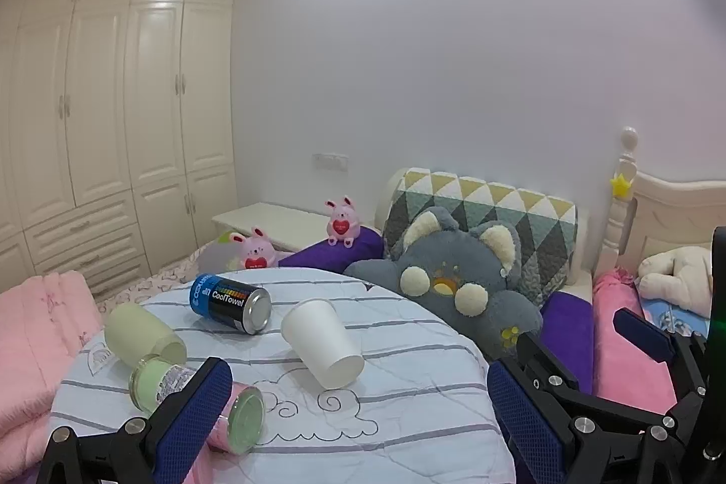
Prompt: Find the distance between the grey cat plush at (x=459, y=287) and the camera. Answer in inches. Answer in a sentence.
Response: The grey cat plush at (x=459, y=287) appears at a camera distance of 33.0 inches.

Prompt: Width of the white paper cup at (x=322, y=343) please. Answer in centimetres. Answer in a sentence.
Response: The real width of the white paper cup at (x=322, y=343) is roughly 5.9 centimetres.

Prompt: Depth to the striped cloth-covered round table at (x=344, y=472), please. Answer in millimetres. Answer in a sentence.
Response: From the lens, the striped cloth-covered round table at (x=344, y=472) is about 225 millimetres away.

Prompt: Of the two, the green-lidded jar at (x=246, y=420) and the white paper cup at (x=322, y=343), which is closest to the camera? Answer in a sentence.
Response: The nearer to the camera, of the green-lidded jar at (x=246, y=420) and the white paper cup at (x=322, y=343), is the green-lidded jar.

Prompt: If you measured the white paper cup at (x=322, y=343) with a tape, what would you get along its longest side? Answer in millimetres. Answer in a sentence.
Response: A ruler laid along the white paper cup at (x=322, y=343) would read about 106 millimetres.

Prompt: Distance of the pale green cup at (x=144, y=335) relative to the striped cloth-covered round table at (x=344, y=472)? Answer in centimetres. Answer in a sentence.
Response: The direct distance between the striped cloth-covered round table at (x=344, y=472) and the pale green cup at (x=144, y=335) works out to 26.3 centimetres.

